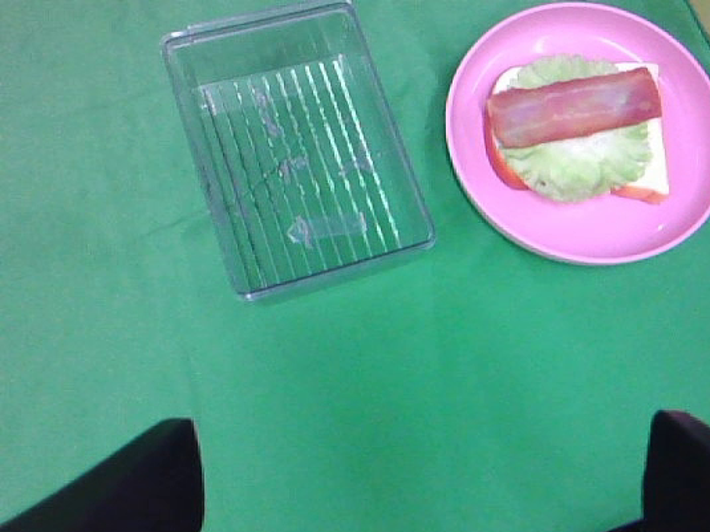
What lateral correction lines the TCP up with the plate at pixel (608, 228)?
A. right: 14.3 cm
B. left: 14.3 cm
A.
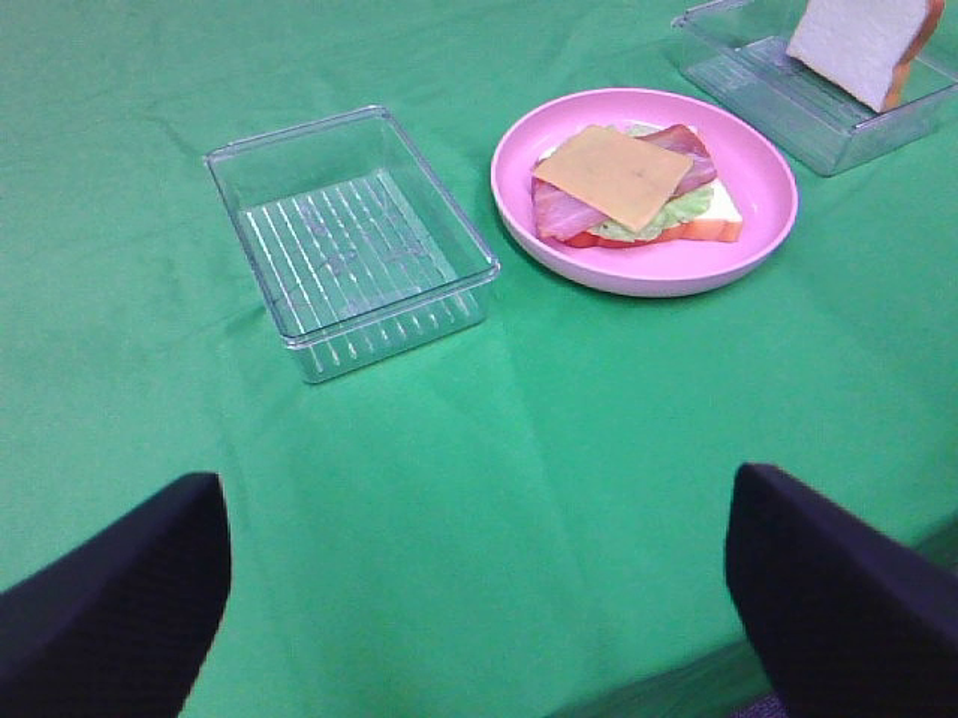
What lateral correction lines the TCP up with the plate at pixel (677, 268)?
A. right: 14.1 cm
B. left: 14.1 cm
A.
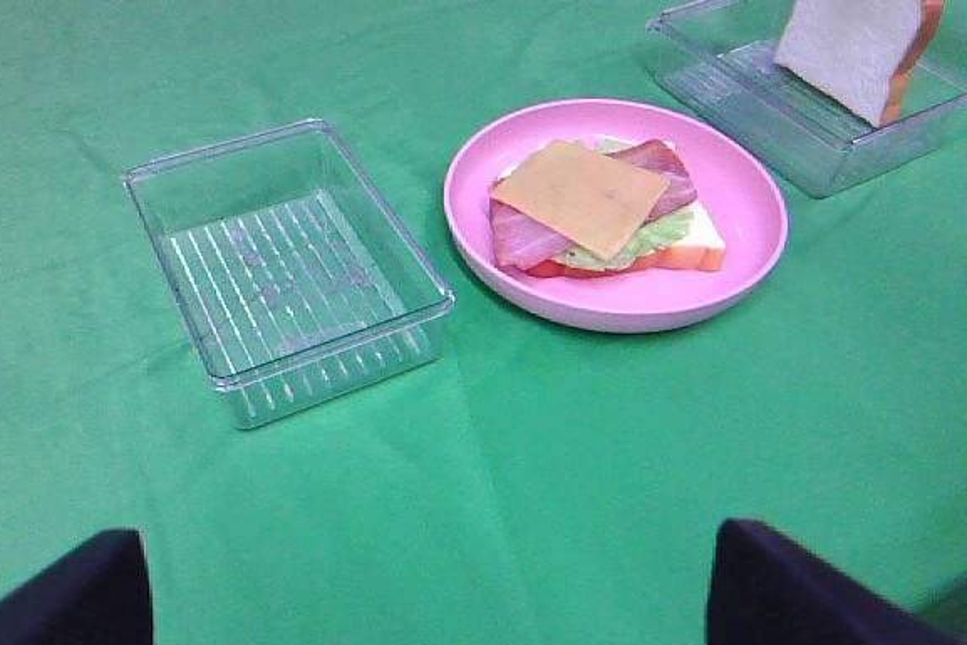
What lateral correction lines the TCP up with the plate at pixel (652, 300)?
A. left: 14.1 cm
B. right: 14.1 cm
B.
